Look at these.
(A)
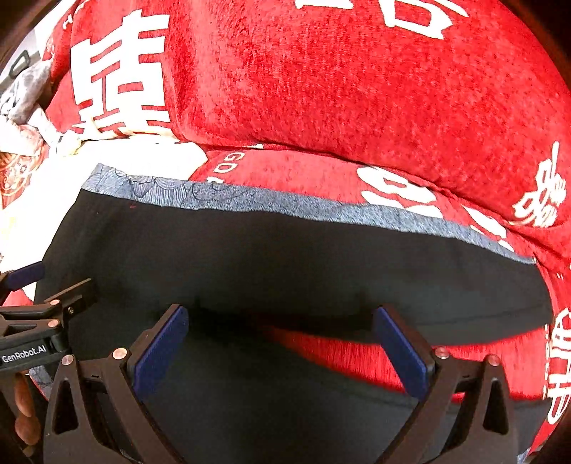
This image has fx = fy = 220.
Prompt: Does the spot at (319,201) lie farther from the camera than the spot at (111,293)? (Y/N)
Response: Y.

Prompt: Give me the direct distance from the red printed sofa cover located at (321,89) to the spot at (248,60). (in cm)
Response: 10.6 centimeters.

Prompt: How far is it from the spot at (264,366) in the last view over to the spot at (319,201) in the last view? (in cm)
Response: 17.3 centimeters.

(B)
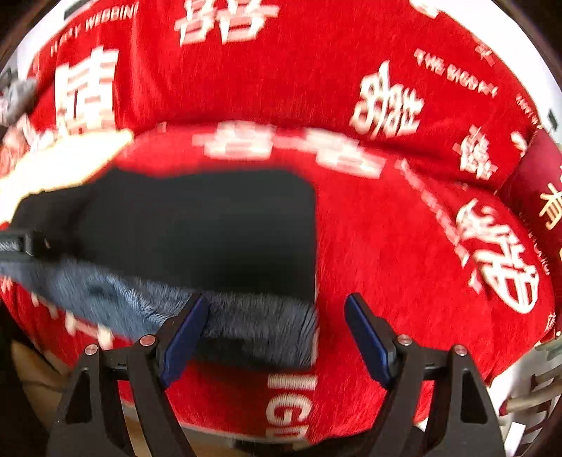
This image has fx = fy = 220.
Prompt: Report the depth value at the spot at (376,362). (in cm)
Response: 6.9 centimeters.

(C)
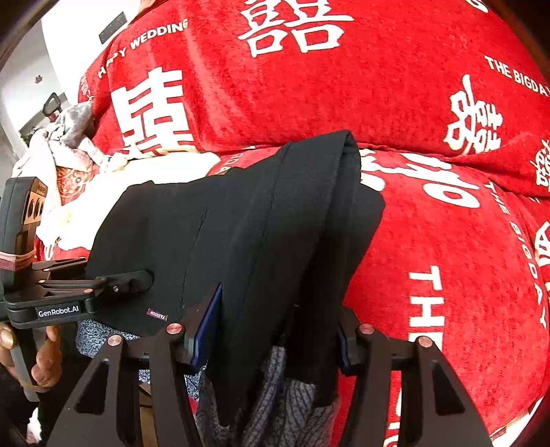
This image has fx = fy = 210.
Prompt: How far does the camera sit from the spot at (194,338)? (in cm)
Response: 7.2 centimeters.

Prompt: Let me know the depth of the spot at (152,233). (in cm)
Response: 16.9 centimeters.

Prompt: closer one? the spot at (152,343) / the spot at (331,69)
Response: The spot at (152,343).

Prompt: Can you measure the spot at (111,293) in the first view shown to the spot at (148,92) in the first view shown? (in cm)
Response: 35.0 centimeters.

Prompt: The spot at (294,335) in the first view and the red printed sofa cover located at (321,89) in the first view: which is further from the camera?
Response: The red printed sofa cover located at (321,89) in the first view.

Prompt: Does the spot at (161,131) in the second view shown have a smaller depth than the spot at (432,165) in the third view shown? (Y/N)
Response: N.

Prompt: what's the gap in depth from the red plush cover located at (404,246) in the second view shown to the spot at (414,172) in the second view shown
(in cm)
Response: 17.5 centimeters.

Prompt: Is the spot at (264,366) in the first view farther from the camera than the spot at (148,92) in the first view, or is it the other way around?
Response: The spot at (148,92) in the first view.

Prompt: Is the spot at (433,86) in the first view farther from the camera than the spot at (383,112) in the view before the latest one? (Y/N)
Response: N.

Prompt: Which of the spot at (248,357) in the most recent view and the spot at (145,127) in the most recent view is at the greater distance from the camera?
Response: The spot at (145,127) in the most recent view.

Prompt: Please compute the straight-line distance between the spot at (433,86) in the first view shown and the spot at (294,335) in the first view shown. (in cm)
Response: 31.0 centimeters.

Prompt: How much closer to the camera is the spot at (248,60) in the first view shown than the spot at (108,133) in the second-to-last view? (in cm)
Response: 20.9 centimeters.

